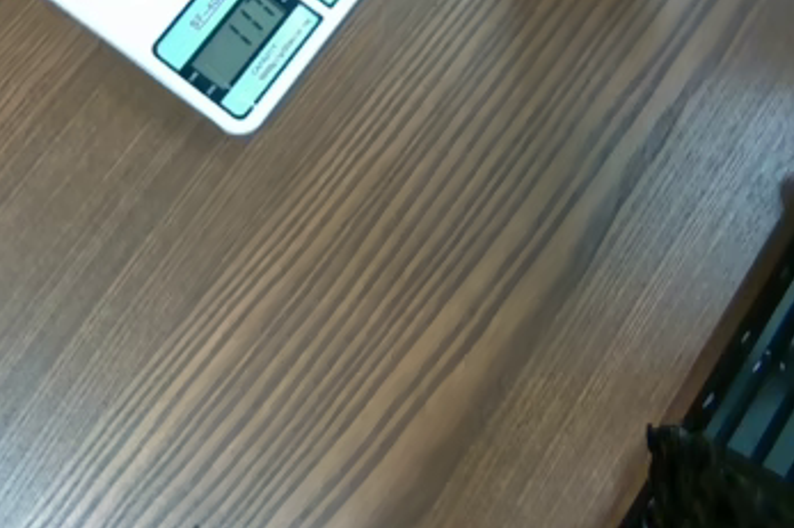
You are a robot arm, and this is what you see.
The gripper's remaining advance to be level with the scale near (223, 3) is 0.291 m.
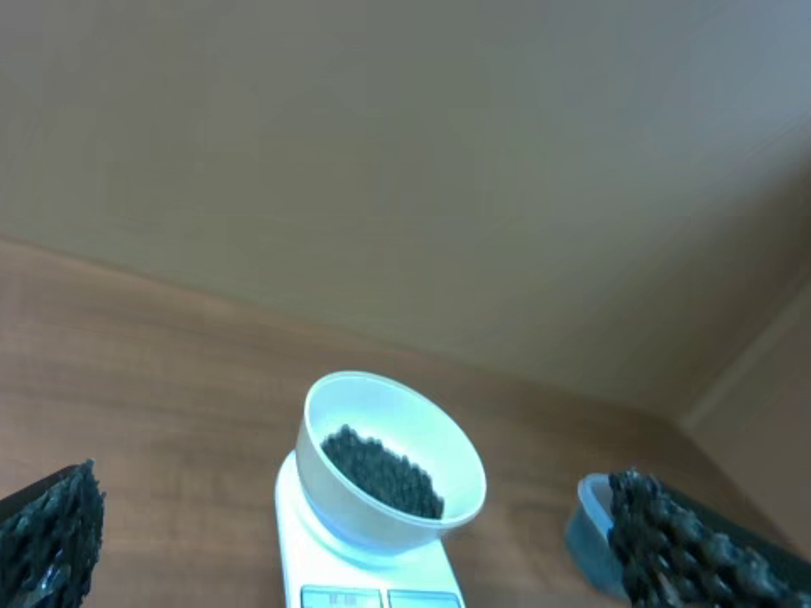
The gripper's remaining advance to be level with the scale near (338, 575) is 0.210 m.
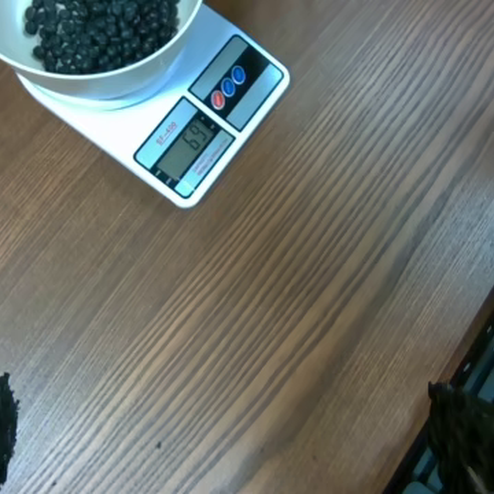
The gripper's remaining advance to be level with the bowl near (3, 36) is 0.272 m.
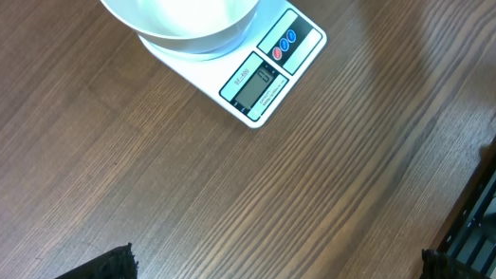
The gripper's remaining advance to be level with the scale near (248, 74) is 0.293 m.
